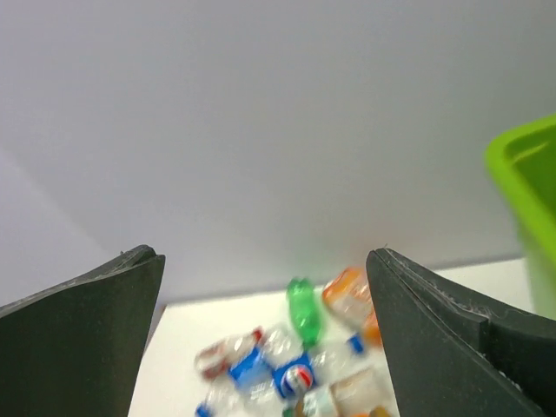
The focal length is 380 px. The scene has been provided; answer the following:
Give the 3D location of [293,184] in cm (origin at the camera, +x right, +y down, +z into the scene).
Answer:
(2.8, -4.4, 69.5)

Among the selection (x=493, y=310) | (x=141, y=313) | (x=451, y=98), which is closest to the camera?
(x=493, y=310)

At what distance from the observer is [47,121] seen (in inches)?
27.55

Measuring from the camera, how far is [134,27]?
0.55m

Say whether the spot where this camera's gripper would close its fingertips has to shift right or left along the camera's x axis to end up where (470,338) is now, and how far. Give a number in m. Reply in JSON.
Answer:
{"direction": "right", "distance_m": 0.044}

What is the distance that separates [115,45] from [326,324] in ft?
2.06

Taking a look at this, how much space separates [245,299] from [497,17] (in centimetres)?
73.6

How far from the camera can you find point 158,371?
86.2 centimetres

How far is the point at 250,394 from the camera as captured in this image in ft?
2.27

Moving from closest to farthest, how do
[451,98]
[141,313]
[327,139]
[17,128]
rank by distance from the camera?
[141,313] < [451,98] < [327,139] < [17,128]

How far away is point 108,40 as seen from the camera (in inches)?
22.57

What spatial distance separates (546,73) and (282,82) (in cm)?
35.7

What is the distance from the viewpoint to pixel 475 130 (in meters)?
0.57

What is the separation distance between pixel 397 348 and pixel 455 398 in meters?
0.04

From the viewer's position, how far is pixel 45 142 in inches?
28.95

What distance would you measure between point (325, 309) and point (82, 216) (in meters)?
0.59

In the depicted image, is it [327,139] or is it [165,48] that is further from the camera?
[327,139]

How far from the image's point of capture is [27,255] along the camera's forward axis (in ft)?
2.47

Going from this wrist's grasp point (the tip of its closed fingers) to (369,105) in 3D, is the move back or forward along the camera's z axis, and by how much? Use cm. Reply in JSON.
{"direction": "forward", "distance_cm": 42.4}

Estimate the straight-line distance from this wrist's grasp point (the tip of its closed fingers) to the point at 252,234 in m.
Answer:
0.65

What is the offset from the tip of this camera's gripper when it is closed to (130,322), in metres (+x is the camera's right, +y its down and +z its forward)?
(-0.040, 0.018, -0.033)

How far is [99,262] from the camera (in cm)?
90.8

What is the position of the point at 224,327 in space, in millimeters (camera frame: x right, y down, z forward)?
(-125, 279, 880)

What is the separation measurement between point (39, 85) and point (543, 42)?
77.8 cm

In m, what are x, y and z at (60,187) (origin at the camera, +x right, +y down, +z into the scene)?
(-0.477, -0.047, 0.813)

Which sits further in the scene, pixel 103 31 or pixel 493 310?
pixel 103 31

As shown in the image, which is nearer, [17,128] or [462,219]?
[462,219]
